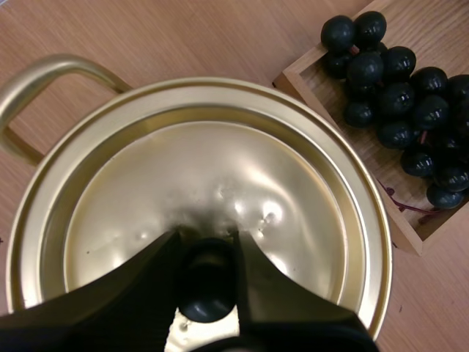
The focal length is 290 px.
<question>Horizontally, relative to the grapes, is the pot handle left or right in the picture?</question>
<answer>left</answer>
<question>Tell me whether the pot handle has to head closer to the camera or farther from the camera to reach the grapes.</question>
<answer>farther</answer>
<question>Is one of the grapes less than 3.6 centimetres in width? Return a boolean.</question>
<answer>true</answer>
